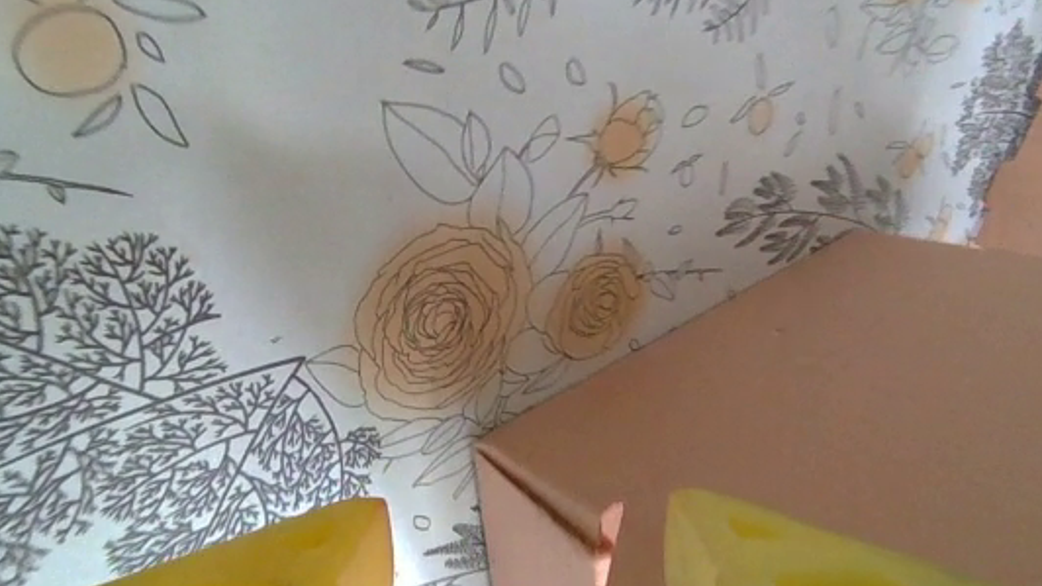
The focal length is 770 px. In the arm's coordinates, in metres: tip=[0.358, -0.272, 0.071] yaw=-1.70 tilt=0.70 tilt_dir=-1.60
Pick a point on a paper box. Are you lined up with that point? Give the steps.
Paper box: pixel (954, 343)
Where the gripper would land if it went straight down: (321, 358)
Gap right in the picture ≈ 0.109 m
Gap up in the picture ≈ -0.011 m
Picture right, in the arm's axes = (cos(yaw), sin(yaw)) = (cos(-1.70), sin(-1.70)) = (-0.129, -0.992)
Picture up, in the arm's axes = (-sin(yaw), cos(yaw)) = (0.992, -0.129)
Move = gap right × picture right + gap up × picture up = 0.109 × (-0.129, -0.992) + (-0.011) × (0.992, -0.129) = (-0.025, -0.107) m
Target = tip + move = (0.358, -0.272) + (-0.025, -0.107) = (0.333, -0.379) m
Distance to move = √((-0.025)² + (-0.107)²) = 0.110 m
Lined up (within 0.02 m)? 0.110 ≥ 0.02, so no
